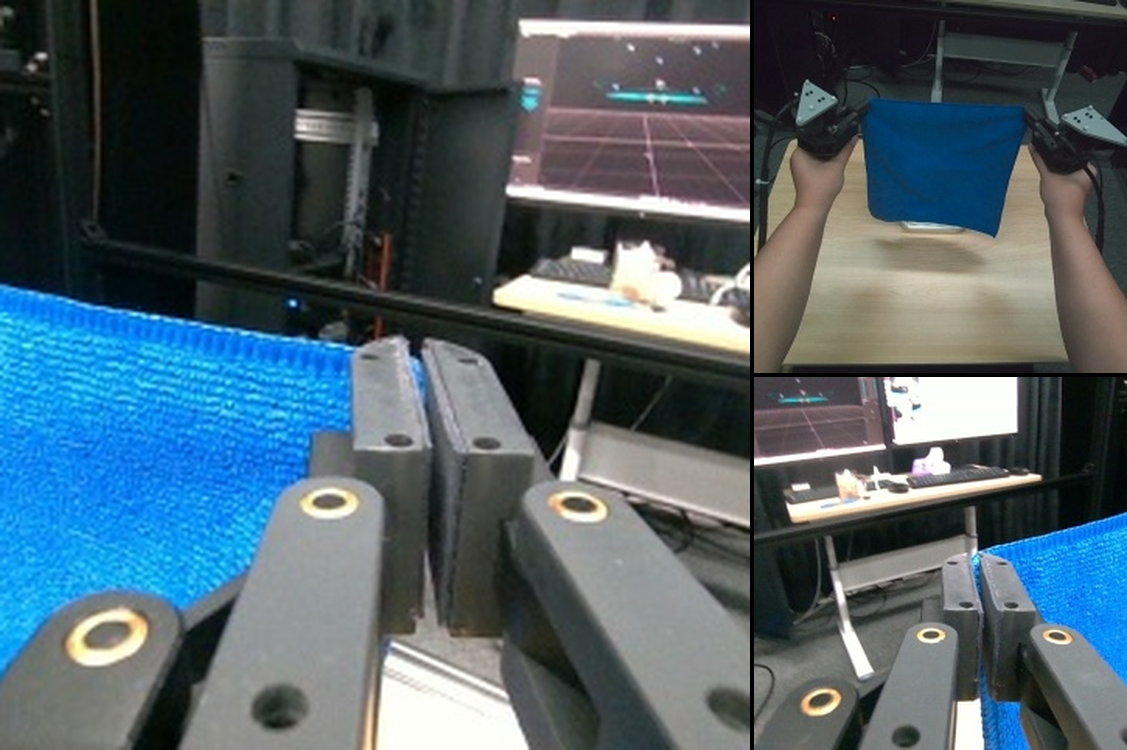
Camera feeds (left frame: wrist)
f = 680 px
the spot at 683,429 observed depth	6.1 ft
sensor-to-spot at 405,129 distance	6.3 ft
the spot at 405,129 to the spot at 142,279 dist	2.9 ft
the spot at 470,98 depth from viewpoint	5.2 ft
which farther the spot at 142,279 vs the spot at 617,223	The spot at 617,223
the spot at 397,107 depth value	6.3 ft
